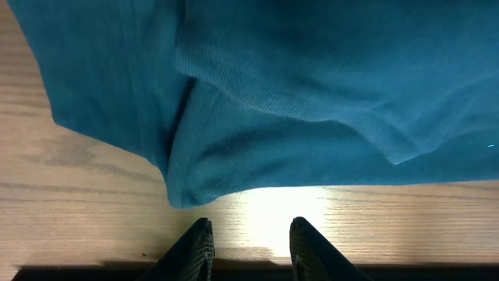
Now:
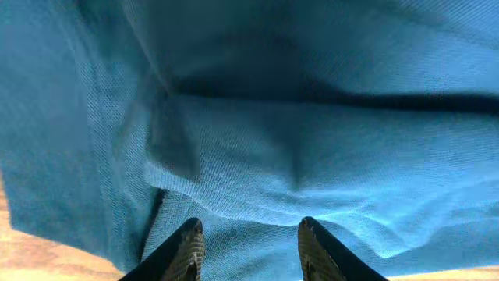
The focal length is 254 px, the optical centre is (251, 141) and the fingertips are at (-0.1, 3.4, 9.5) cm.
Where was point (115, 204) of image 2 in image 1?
[145, 99]
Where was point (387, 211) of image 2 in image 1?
[404, 109]
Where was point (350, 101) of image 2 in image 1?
out of view
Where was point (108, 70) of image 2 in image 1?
out of view
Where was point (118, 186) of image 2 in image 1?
[149, 80]
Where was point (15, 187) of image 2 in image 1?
[54, 84]
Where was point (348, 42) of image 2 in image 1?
out of view
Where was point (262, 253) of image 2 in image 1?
[280, 154]
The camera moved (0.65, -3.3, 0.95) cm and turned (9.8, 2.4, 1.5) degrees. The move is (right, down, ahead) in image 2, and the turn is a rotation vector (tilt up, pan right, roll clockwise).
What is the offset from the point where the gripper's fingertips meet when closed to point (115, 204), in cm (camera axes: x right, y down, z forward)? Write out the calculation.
Match in image 1: (145, 99)
Lens distortion: small
Without the rotation = (145, 99) rotated by (-9.8, -2.4, -1.5) degrees = (133, 145)
Shift in y = 145 - 204 = -59 px
Pixels from centre = 145 - 141 = 4 px
Depth = (focal length * move down - pixels from centre * move ahead) / shift = (254 * (-3.3) - 4 * 0.95) / (-59) = (-838.2 - 3.8) / (-59) = -842 / (-59) = 14.3 cm
Right of the camera ~ -7.8 cm
Down from the camera ~ 3.6 cm
Offset = (right, down, depth) - fingertips = (-7.8, 3.6, 14.3) - (-0.1, 3.4, 9.5) = (-7.7, 0.2, 4.8) cm
Between the fingers? no
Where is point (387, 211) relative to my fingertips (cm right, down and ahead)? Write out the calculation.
Match in image 1: (404, 109)
Lens distortion: small
Without the rotation = (404, 109) rotated by (-9.8, -2.4, -1.5) degrees = (388, 149)
Shift in y = 149 - 211 = -62 px
Pixels from centre = 149 - 141 = 8 px
Depth = (focal length * move down - pixels from centre * move ahead) / shift = (254 * (-3.3) - 8 * 0.95) / (-62) = (-838.2 - 7.6) / (-62) = -845.8 / (-62) = 13.6 cm
Right of the camera = (x - centre x) * depth / focal length = (387 - 251) * 13.6 / 254 = 7.3 cm
Down from the camera = (y - centre y) * depth / focal length = (211 - 141) * 13.6 / 254 = 3.7 cm
Offset = (right, down, depth) - fingertips = (7.3, 3.7, 13.6) - (-0.1, 3.4, 9.5) = (7.4, 0.3, 4.1) cm
Between the fingers? no
